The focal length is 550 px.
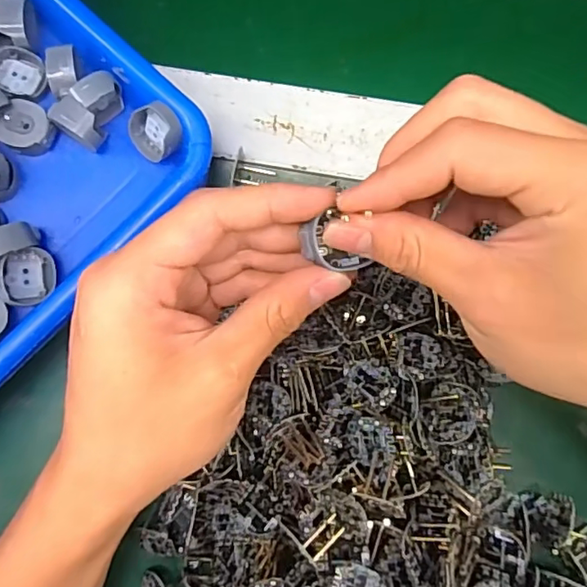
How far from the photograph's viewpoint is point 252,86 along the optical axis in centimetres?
31.3

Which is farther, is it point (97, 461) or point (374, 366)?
point (374, 366)

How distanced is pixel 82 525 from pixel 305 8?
0.29 m

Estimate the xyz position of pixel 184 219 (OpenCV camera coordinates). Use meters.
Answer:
(-0.036, -0.025, 0.179)

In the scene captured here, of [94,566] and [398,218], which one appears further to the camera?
[94,566]

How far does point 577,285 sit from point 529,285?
0.041 feet

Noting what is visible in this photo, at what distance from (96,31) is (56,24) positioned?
0.04 meters

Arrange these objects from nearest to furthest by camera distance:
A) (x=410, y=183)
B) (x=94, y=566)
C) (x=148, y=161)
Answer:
(x=410, y=183)
(x=94, y=566)
(x=148, y=161)

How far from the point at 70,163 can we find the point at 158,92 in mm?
63

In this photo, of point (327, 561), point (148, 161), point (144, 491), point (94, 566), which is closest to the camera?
point (144, 491)

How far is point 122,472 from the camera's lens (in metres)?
0.19

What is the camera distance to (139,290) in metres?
0.17

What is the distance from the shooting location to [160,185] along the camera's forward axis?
0.28 m

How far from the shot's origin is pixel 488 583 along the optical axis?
0.835 ft

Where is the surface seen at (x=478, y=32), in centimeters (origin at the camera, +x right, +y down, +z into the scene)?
(11.7, -16.7, 34.1)

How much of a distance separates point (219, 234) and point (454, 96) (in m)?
0.09

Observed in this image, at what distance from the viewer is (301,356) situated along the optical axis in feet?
0.87

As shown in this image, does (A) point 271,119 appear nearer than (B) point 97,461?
No

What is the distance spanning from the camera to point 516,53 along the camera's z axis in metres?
0.35

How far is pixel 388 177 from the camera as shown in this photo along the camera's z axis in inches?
6.86

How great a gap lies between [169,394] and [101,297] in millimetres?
38

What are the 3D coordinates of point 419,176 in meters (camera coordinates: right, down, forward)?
(0.039, -0.037, 0.169)

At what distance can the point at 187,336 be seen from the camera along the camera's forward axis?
0.617ft
